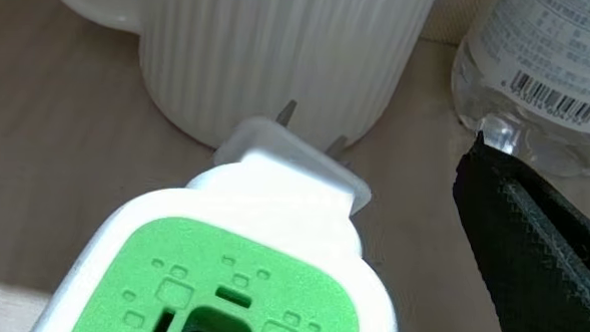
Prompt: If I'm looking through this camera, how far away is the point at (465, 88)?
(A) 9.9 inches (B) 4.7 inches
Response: (A) 9.9 inches

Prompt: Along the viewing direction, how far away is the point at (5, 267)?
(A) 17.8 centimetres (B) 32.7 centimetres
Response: (A) 17.8 centimetres

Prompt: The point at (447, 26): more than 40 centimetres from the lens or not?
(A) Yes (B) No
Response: (B) No

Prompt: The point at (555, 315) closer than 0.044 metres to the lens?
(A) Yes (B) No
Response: (B) No

